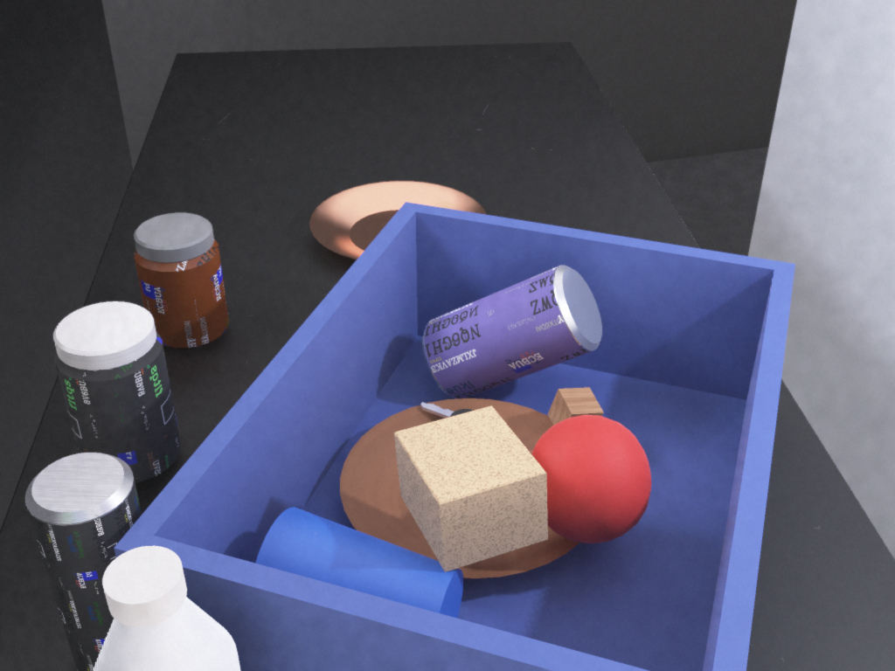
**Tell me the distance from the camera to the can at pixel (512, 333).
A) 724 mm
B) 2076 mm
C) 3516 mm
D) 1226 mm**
A) 724 mm

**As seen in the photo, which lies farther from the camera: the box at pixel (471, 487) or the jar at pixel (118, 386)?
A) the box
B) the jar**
B) the jar

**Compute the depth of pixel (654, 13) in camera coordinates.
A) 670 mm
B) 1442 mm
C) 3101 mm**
C) 3101 mm

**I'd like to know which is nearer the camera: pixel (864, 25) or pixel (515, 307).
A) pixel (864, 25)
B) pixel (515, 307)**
B) pixel (515, 307)

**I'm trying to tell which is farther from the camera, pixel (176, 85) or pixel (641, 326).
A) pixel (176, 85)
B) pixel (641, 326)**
A) pixel (176, 85)

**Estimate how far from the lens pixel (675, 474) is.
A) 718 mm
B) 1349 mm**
A) 718 mm

